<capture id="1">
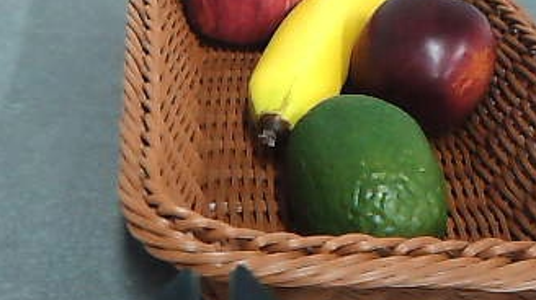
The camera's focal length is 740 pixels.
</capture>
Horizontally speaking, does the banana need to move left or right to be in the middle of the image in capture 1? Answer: left
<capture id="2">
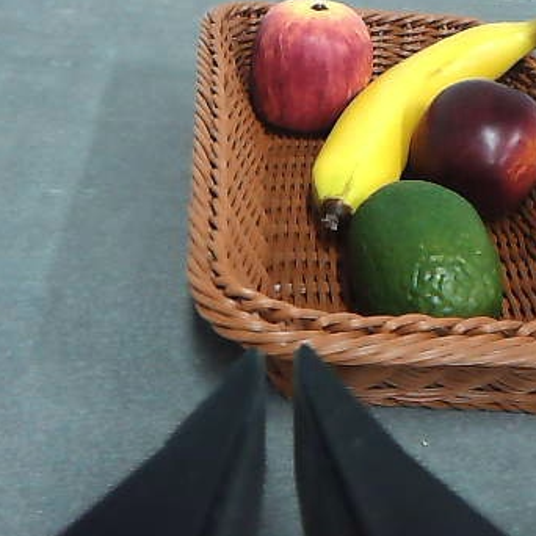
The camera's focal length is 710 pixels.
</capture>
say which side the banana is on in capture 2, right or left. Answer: right
